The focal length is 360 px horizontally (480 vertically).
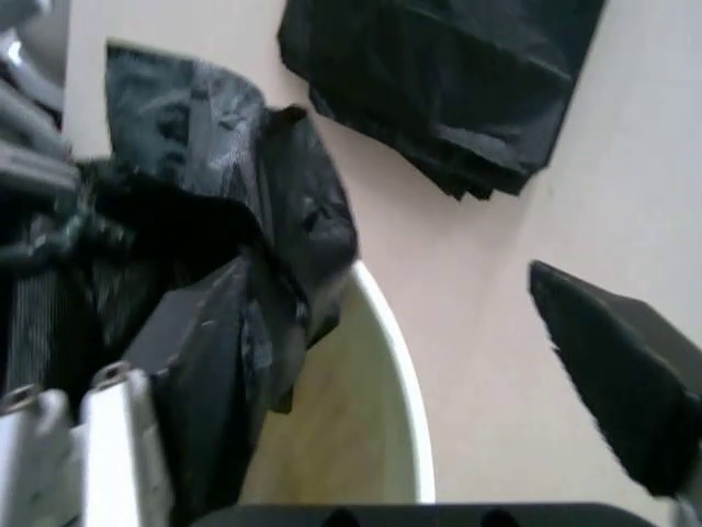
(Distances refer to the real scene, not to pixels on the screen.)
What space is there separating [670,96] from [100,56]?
0.792m

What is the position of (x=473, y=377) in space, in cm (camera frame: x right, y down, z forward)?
(17.3, 11.4, 48.6)

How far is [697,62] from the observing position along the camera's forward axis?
343 millimetres

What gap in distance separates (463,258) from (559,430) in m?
0.210

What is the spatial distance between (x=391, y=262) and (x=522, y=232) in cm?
16.9

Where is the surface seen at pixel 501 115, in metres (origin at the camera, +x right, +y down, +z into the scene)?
(0.163, -0.119, 0.372)

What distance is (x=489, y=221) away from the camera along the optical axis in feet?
1.452

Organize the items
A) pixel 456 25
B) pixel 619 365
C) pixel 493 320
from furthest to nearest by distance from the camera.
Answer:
pixel 493 320 → pixel 456 25 → pixel 619 365

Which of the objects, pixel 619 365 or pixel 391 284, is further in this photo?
pixel 391 284

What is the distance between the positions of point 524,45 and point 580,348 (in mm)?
334

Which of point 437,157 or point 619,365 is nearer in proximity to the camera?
point 619,365

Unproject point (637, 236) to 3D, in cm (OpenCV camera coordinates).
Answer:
(32.1, -2.5, 38.8)

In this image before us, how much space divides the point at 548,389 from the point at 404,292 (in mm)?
206

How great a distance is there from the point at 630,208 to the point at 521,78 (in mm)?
165

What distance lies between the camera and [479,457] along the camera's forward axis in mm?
504

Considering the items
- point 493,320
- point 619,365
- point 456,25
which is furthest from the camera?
point 493,320

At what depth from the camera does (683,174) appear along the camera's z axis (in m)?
0.363

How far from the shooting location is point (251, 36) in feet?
1.650

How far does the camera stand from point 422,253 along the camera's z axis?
0.480 m

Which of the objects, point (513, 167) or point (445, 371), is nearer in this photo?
point (513, 167)

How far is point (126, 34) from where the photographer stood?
0.567 m

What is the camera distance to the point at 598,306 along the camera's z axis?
9.1 centimetres

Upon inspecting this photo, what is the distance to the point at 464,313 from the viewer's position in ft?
1.555
